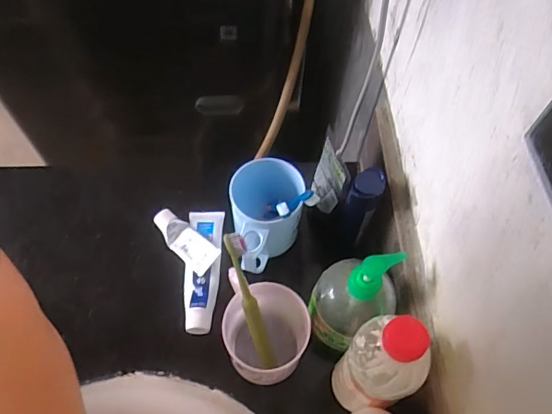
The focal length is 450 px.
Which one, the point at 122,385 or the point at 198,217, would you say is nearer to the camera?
the point at 122,385

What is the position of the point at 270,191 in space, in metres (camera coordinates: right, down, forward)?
(-0.007, -0.019, 0.535)

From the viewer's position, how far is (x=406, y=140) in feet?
1.58

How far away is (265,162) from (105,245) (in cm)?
24.3

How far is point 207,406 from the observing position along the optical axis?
1.543ft

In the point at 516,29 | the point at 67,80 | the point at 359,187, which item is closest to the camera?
the point at 516,29

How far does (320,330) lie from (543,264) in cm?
27.9

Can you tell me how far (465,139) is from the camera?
347mm

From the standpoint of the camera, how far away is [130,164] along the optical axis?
993 millimetres

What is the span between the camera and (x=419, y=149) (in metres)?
0.45

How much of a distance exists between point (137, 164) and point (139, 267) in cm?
49.1

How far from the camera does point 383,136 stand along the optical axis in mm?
536

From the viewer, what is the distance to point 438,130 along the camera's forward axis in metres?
0.40

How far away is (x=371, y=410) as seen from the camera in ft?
1.30

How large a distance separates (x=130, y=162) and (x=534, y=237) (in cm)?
87.7

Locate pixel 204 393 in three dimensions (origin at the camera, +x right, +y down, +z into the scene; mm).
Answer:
(-77, 203, 484)

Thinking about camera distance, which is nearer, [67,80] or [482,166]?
[482,166]

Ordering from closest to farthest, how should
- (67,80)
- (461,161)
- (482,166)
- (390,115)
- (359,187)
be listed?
(482,166) → (461,161) → (359,187) → (390,115) → (67,80)

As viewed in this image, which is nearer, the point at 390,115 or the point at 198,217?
the point at 390,115

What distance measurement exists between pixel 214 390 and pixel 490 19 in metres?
0.43

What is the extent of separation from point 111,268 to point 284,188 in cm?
23.8

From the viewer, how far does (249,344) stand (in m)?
0.50

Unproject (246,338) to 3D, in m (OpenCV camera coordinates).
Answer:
(-0.034, 0.148, 0.502)
